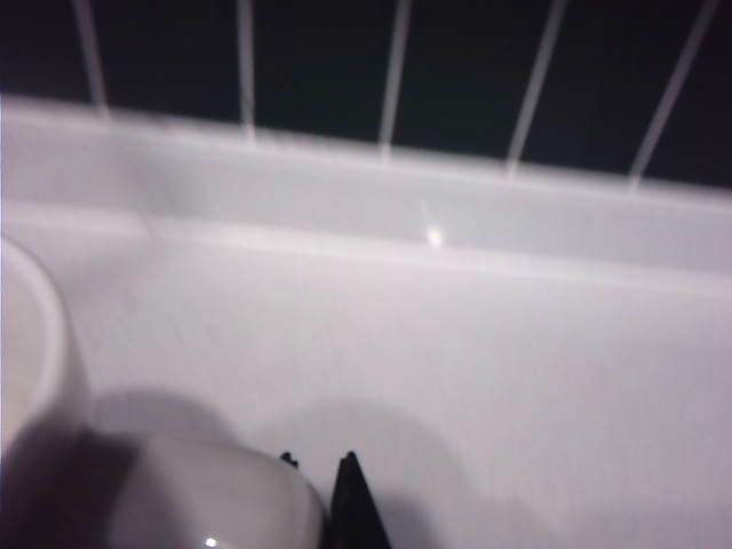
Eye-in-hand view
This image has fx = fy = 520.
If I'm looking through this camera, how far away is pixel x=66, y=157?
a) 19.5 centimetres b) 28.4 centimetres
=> b) 28.4 centimetres
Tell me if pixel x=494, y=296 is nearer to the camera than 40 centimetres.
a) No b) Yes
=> b) Yes
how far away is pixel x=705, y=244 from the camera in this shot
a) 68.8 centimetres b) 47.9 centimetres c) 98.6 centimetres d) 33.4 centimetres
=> d) 33.4 centimetres
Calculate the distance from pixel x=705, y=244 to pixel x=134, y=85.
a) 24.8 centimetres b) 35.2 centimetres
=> b) 35.2 centimetres
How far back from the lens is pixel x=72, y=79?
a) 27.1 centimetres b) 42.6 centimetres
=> a) 27.1 centimetres
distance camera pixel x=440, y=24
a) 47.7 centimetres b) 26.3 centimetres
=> b) 26.3 centimetres
